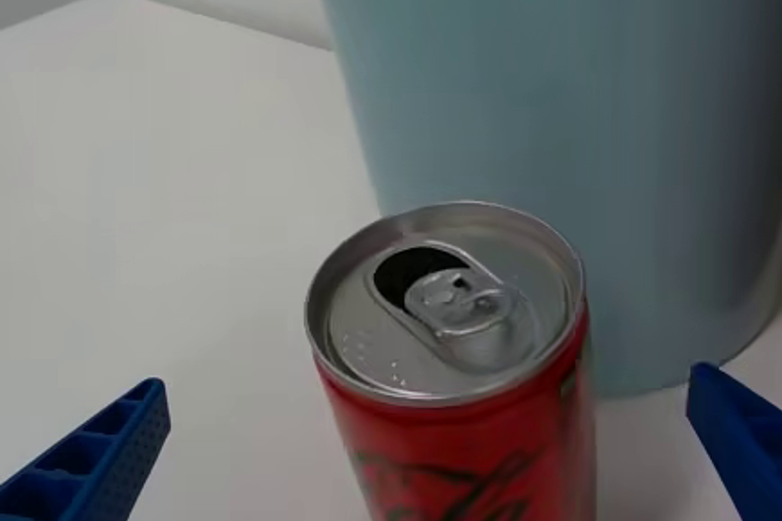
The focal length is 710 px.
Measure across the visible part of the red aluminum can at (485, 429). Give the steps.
True size ≈ 4.6 cm
Opposite edges: (352, 468), (589, 400)
Size in the image = √((589 - 352)² + (468 - 400)²) = 247 px
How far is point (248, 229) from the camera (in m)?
0.335
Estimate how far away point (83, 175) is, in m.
0.404
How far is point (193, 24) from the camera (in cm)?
59.3
